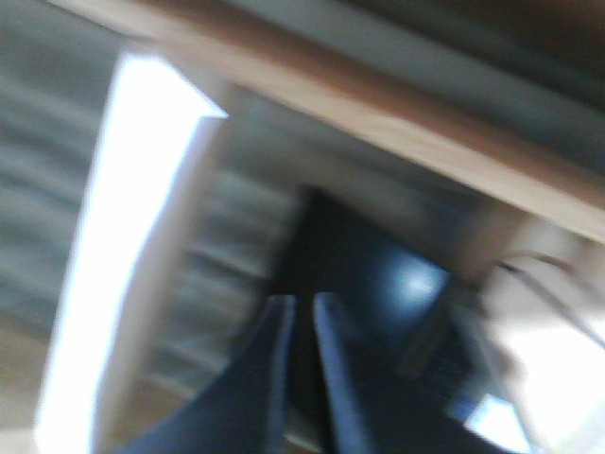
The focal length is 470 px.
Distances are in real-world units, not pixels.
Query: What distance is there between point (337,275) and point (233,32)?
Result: 39.4 cm
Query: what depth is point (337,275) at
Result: 57.9 cm
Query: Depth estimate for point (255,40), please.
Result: 24.0 cm
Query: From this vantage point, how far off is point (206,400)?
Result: 7.3 cm
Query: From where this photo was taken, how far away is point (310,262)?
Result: 60.8 cm
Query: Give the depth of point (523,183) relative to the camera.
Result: 21.4 cm
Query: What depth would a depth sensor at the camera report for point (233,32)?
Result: 23.0 cm
